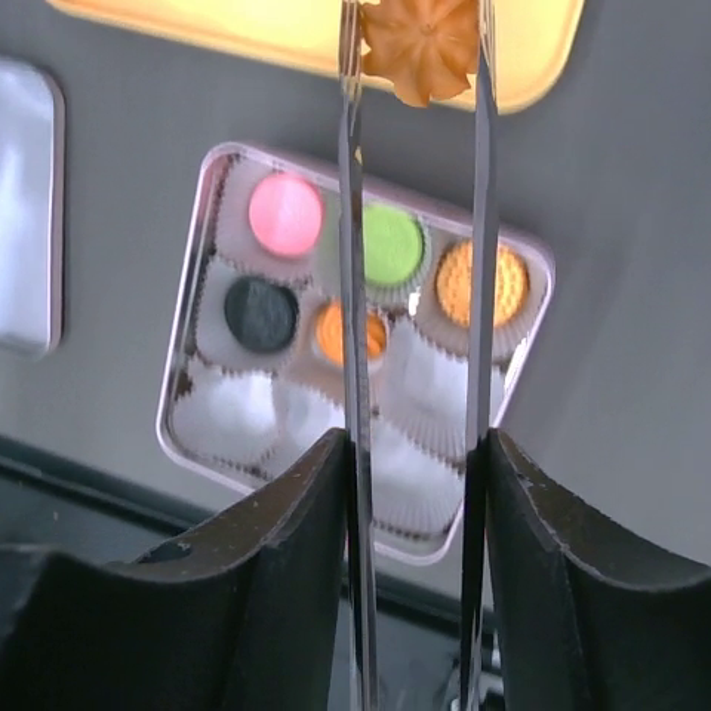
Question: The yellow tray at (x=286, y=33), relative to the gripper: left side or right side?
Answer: left

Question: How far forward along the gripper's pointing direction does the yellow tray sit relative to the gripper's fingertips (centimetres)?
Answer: ~25.5 centimeters

